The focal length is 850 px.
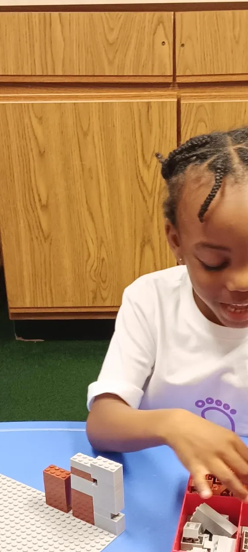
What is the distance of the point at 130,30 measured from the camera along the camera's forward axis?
222cm

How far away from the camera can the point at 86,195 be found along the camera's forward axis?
2.40 metres

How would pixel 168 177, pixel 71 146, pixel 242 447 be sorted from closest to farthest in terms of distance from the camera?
pixel 242 447, pixel 168 177, pixel 71 146

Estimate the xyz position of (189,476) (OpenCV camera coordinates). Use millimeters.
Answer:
(78, 237, 983)

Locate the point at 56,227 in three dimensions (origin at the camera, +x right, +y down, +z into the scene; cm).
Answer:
(-19, -13, 243)

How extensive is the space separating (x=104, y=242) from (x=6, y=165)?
34 centimetres

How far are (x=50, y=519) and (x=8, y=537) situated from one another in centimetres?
5

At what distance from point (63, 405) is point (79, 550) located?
143 cm

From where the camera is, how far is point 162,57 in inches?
88.5

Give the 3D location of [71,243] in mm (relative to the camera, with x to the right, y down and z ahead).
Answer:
(-149, -88, 2451)

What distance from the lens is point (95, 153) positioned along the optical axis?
235cm

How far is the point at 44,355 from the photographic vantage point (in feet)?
8.54

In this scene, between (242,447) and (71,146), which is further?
(71,146)

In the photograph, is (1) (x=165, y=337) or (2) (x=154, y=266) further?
(2) (x=154, y=266)

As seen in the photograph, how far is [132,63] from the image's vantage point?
2.26 metres

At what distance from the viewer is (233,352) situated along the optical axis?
1138 mm

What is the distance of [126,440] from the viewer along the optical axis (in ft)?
3.33

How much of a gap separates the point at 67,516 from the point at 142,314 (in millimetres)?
341

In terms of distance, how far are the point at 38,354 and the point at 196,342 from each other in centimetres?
151

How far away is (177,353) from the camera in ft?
3.82

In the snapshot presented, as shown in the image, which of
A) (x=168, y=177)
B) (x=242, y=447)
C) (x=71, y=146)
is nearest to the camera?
(x=242, y=447)

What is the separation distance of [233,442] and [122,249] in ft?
5.21

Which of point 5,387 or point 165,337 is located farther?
point 5,387
